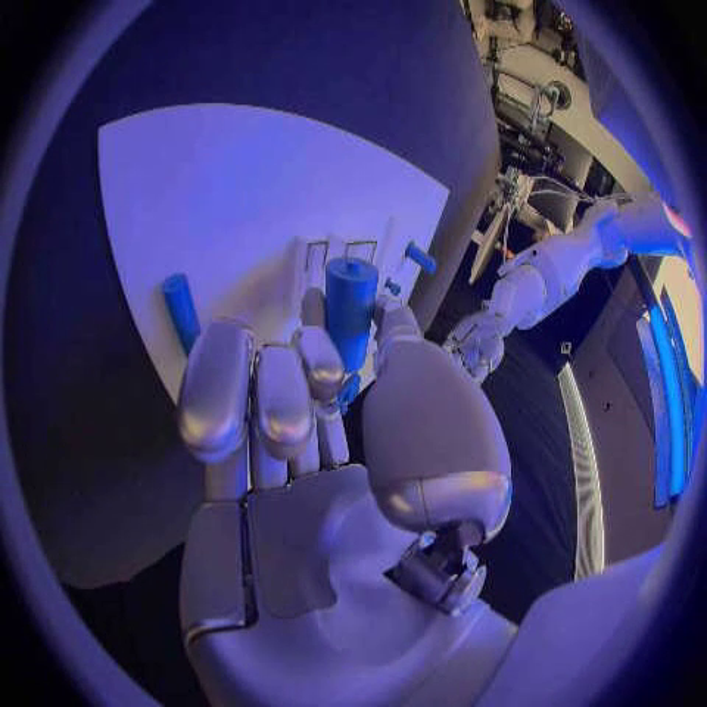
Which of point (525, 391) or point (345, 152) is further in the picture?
point (525, 391)

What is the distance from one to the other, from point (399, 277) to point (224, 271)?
244 mm

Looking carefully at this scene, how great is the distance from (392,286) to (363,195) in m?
0.113

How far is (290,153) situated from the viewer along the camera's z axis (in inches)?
3.71

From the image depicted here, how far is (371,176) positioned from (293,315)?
0.403 feet

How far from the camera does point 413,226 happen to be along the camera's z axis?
0.237 m

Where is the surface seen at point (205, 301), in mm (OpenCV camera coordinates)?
(-90, -26, 103)

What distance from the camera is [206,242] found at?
8.7 cm

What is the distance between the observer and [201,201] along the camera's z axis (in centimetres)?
7.3

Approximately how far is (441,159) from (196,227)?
28.9 centimetres

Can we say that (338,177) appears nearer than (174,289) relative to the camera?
No

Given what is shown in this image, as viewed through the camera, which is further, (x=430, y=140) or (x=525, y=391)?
(x=525, y=391)

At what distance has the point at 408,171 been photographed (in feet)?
0.576

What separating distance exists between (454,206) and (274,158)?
364 mm

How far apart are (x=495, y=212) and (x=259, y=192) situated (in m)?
1.708

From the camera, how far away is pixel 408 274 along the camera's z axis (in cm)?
30.6

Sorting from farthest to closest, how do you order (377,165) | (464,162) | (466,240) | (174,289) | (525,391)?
(525,391)
(466,240)
(464,162)
(377,165)
(174,289)

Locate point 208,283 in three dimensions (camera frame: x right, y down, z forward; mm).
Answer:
(-86, -34, 99)

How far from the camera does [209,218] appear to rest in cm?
8.2

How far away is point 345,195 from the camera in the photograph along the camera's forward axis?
0.461 ft

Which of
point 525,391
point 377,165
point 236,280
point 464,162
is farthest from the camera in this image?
point 525,391

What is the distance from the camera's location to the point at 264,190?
0.097m

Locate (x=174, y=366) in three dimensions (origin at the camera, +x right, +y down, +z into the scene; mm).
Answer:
(-117, 7, 101)
